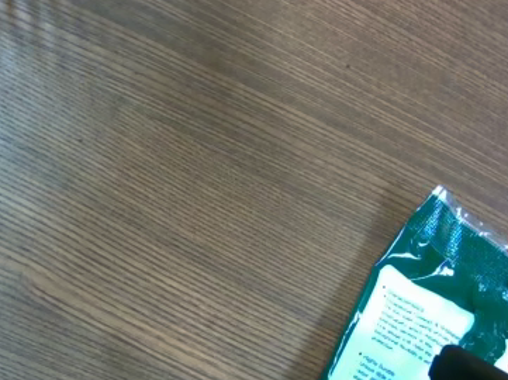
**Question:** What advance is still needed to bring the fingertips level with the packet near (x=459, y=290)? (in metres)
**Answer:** 0.114 m.

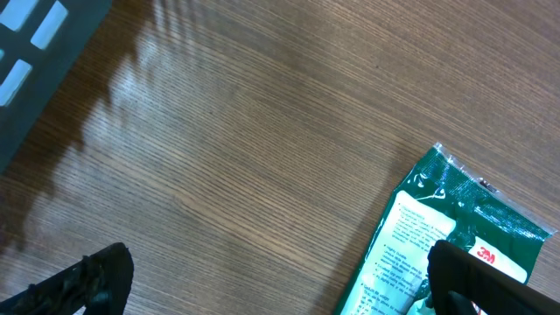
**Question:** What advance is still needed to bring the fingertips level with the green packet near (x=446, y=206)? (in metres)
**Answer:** 0.118 m.

